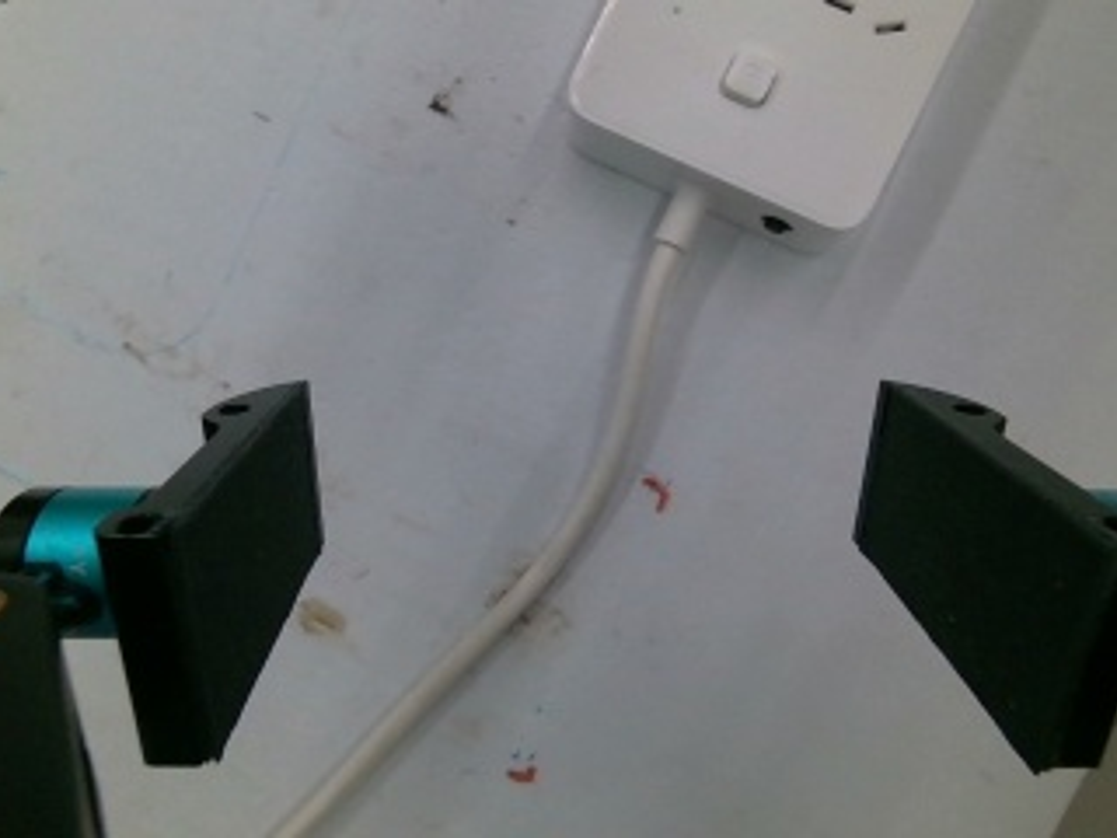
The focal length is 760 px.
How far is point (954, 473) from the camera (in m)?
0.088
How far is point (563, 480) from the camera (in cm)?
22.9
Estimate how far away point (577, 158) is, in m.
0.229
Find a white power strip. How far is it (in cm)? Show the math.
Position in the image: (752, 96)
Endpoints: (577, 125), (912, 125)
Size in pixels = 912 - 577 = 335 px
True size ≈ 8.6 cm
Depth = focal length · true size / size in pixels = 760 · 8.6 / 335 = 19.5 cm
